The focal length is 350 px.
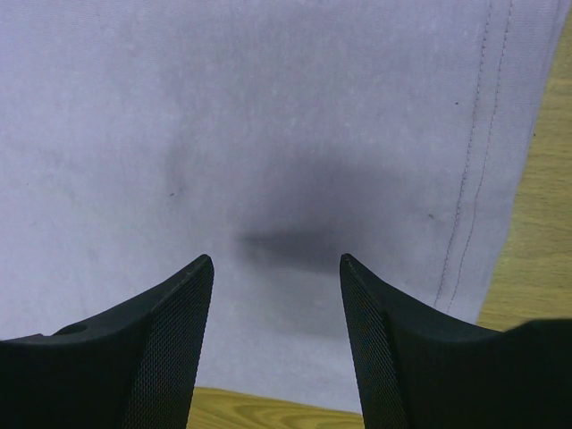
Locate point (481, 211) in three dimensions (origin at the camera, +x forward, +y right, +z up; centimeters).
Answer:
(14.4, 8.0, 0.2)

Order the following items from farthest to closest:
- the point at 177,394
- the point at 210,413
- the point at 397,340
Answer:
the point at 210,413
the point at 177,394
the point at 397,340

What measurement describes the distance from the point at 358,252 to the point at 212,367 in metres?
0.113

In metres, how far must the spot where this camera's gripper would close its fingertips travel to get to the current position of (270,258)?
0.021

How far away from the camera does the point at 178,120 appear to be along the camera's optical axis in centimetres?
15.2

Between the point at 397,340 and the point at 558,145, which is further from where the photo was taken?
the point at 558,145

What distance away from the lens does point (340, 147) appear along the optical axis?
0.474 feet

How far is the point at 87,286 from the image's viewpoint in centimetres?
19.6

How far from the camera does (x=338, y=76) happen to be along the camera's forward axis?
135 millimetres

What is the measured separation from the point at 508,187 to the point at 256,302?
126mm

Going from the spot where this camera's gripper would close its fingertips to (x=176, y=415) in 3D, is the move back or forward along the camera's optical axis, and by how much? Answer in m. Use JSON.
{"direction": "back", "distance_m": 0.048}

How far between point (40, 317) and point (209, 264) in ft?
0.477

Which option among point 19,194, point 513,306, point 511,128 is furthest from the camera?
point 19,194

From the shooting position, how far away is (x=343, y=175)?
0.487 feet

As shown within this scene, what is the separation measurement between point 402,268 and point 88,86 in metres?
0.162

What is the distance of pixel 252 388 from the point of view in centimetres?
20.3

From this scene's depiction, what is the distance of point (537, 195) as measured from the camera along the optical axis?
5.45 inches

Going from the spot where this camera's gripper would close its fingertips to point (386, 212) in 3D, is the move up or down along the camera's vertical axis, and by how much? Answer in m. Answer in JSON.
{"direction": "up", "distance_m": 0.021}

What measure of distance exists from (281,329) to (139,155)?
0.111 m

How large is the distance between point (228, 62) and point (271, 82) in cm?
1.9

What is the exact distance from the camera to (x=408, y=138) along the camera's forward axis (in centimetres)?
13.9

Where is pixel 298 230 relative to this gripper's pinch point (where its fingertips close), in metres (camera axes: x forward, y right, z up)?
(0.012, 0.010, 0.013)

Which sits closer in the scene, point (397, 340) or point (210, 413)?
point (397, 340)

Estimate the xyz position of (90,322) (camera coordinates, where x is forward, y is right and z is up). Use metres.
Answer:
(0.082, -0.047, -0.025)

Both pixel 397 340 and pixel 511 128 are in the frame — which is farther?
pixel 511 128

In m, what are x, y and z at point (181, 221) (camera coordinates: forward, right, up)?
(0.170, -0.052, -0.002)

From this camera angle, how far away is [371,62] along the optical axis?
0.131m
